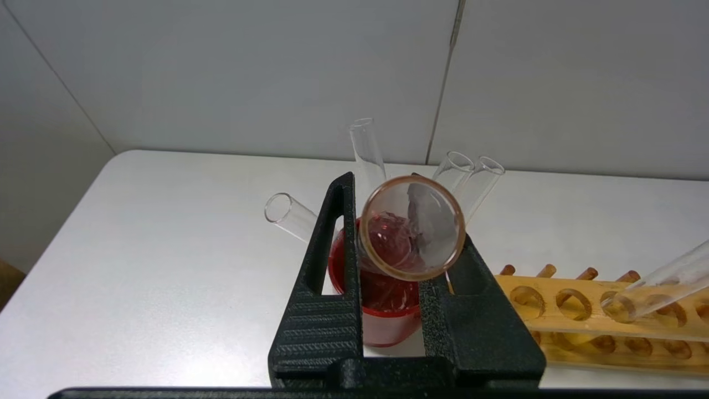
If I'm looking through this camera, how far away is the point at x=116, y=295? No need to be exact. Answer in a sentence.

I'd estimate 335 millimetres.

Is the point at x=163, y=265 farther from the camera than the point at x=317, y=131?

Nope

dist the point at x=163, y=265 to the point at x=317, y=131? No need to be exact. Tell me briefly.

214 millimetres or so.

